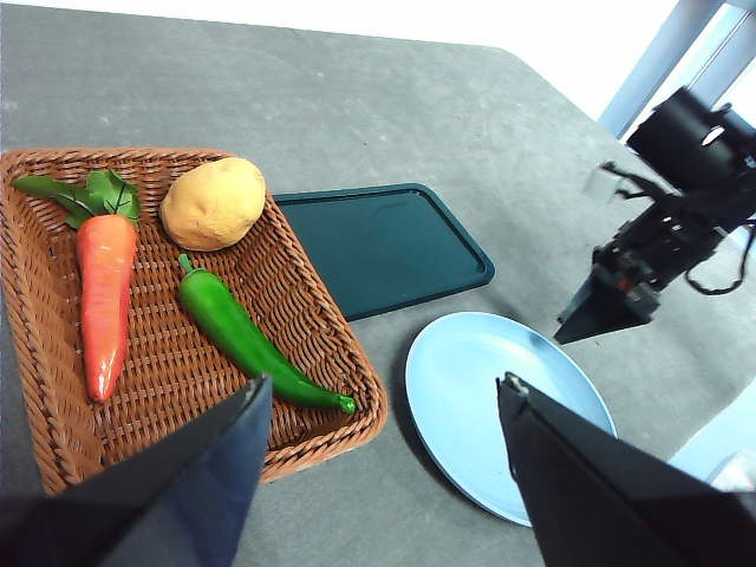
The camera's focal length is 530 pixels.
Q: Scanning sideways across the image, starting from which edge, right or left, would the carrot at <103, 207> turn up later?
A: right
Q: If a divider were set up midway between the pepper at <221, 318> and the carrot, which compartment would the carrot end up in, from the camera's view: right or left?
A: left
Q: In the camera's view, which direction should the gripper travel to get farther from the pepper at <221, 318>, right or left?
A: right
